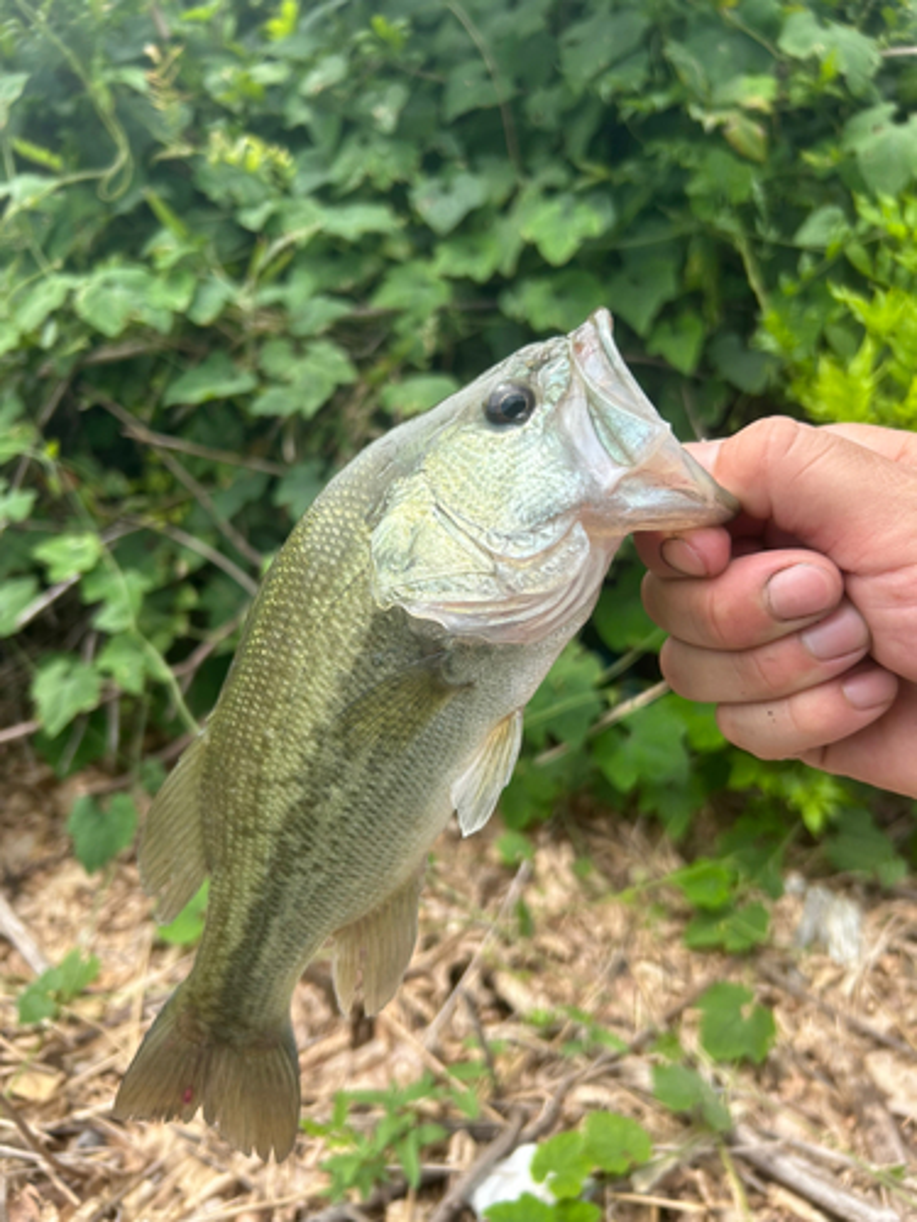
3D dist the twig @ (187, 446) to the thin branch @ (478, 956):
37 cm
